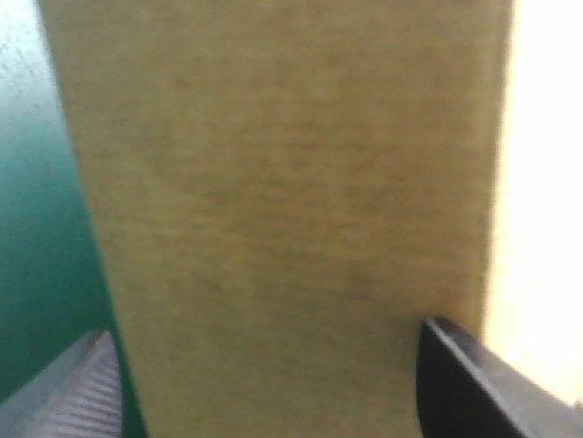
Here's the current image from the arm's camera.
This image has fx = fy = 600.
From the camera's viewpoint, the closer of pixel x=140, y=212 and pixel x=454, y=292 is pixel x=454, y=292.
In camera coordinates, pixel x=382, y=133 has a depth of 111mm.
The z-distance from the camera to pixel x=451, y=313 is 121mm.
